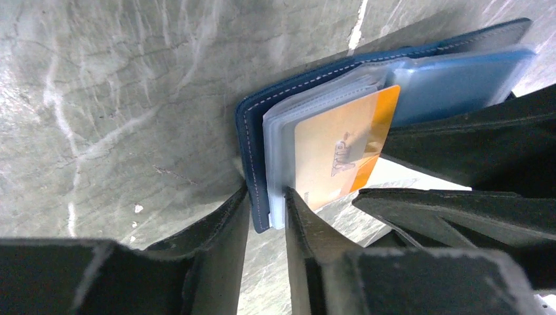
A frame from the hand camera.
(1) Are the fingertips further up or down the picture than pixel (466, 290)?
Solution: Up.
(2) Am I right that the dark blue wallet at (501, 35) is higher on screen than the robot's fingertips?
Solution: Yes.
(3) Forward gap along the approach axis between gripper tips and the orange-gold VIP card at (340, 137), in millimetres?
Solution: 12 mm.
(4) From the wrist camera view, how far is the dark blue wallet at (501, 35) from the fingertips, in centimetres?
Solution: 15.1 cm.
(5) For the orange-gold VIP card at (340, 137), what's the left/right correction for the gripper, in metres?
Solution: 0.036 m right.
